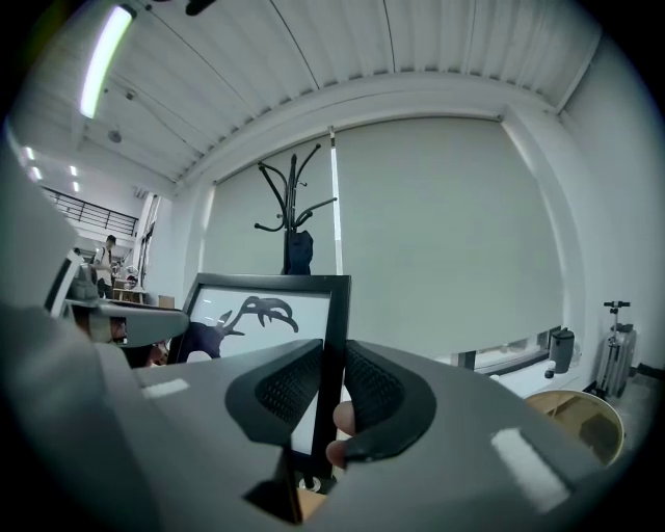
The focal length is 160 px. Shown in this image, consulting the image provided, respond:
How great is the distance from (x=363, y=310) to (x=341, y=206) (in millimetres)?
724

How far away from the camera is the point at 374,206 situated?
3.306 feet

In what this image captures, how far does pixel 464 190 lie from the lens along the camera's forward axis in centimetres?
82.7

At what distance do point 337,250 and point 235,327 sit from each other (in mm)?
941

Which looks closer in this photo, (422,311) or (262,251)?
(422,311)

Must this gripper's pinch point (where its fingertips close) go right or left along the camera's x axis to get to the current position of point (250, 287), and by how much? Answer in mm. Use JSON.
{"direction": "left", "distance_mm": 73}

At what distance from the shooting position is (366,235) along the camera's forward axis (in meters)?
0.997

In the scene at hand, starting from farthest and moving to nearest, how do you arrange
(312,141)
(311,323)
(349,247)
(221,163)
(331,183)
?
1. (221,163)
2. (312,141)
3. (331,183)
4. (349,247)
5. (311,323)

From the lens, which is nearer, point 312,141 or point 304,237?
point 304,237

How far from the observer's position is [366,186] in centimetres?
104.7

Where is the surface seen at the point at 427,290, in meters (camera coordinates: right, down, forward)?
(0.534, 0.162, 0.835)

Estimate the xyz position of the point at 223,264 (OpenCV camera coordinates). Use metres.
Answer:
(-1.140, 0.018, 1.396)

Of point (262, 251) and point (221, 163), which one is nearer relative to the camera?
point (262, 251)

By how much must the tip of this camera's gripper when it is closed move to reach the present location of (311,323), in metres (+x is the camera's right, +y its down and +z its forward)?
(-0.013, -0.005, 0.011)

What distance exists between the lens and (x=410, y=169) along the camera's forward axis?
0.961 m

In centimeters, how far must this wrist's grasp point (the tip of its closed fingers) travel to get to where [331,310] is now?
2.1

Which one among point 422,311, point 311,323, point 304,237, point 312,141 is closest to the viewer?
point 311,323

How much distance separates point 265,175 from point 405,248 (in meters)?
0.826

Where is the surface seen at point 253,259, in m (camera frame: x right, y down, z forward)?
(-0.720, -0.030, 1.265)

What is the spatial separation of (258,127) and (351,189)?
1.241 meters

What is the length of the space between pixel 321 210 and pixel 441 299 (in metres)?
0.997

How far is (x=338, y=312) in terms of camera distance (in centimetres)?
11.8

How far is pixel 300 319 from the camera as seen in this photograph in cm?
12.0

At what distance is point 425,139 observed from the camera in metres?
0.952

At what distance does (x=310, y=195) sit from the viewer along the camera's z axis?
46.60 inches

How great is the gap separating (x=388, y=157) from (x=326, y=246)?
82.8 cm

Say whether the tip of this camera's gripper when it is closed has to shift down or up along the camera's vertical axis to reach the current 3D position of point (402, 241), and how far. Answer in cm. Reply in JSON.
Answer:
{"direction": "up", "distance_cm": 18.4}
